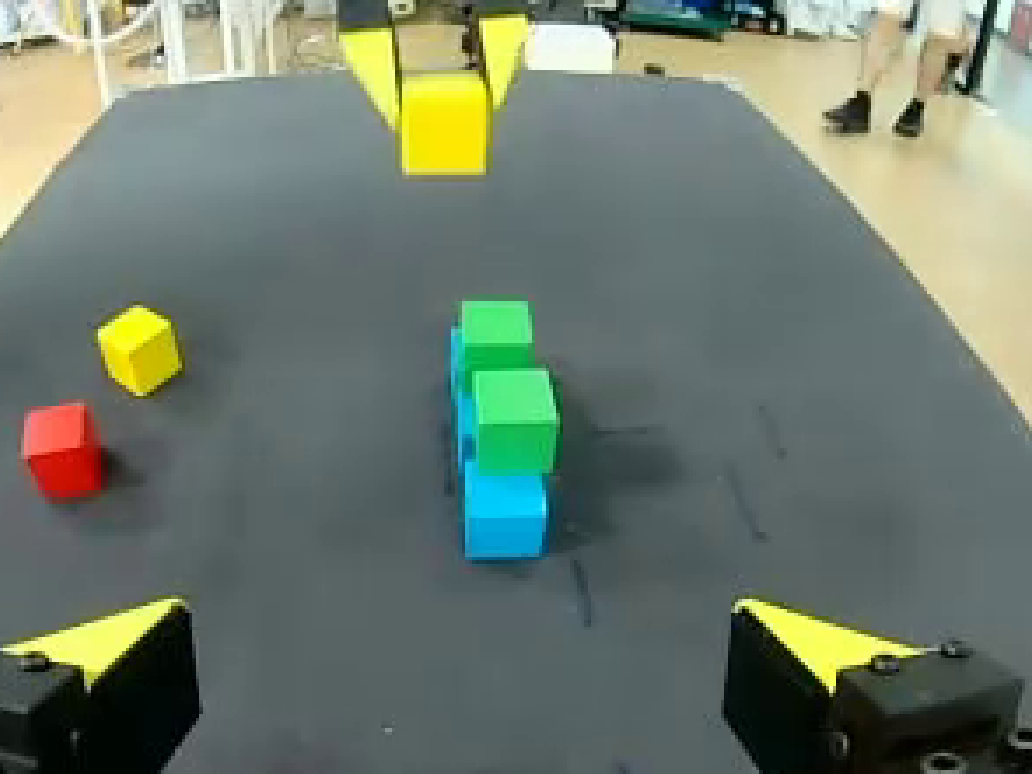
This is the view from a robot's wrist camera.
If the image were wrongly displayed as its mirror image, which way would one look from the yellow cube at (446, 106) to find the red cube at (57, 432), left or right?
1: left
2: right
2
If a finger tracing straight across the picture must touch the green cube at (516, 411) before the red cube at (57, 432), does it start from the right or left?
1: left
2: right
2
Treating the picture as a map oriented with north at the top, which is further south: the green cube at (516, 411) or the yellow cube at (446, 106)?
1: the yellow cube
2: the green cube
2
